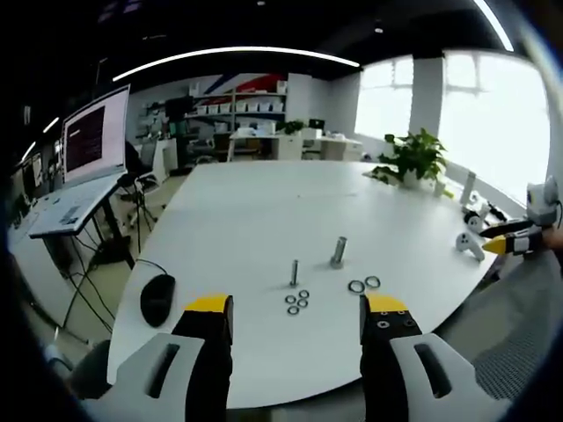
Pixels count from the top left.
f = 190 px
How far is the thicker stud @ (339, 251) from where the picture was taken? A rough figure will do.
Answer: 0.37 metres or so.
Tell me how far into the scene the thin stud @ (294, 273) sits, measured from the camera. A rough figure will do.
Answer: Around 0.32 metres.
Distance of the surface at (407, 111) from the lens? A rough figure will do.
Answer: Roughly 2.40 metres from the viewpoint.
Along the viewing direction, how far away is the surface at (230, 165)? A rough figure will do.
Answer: I'd estimate 1.07 metres.
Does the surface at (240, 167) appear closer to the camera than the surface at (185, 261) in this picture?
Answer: no
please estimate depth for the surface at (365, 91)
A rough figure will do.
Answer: Close to 3.42 metres.
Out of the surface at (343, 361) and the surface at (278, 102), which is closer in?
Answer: The surface at (343, 361), I think.
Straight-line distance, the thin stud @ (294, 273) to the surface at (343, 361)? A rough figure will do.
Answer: Around 0.18 metres, point to point.
